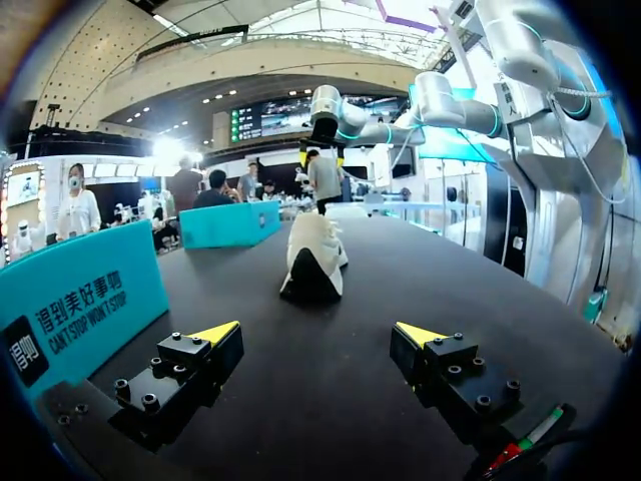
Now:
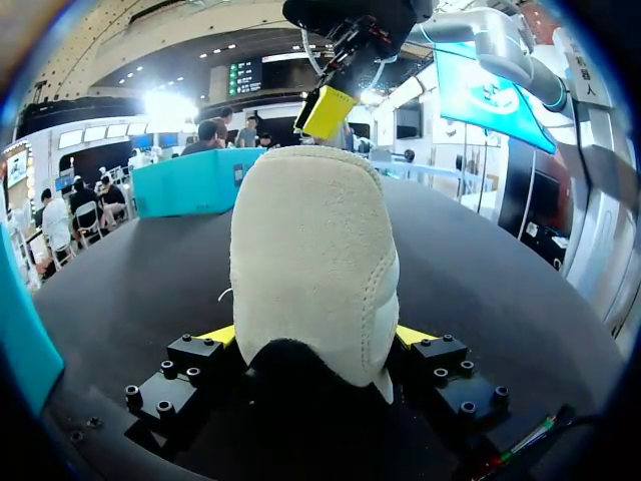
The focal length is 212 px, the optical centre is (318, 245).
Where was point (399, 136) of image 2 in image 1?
[394, 176]
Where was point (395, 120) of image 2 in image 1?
[389, 160]
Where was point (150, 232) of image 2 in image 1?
[203, 255]
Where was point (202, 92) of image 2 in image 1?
[206, 138]
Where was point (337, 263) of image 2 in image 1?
[316, 236]
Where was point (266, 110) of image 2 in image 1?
[268, 157]
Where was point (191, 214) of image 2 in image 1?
[230, 246]
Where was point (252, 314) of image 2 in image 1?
[298, 250]
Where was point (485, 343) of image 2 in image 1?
[397, 285]
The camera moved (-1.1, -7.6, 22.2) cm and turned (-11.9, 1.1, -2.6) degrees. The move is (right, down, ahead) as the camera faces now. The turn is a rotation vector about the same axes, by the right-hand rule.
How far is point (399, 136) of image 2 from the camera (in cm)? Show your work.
Match in image 1: (394, 176)
Lens distortion: too large to triangulate
Depth ~ 499.9 cm
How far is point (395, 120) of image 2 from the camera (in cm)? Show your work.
Match in image 1: (389, 160)
Lens distortion: too large to triangulate
Depth ~ 488.8 cm
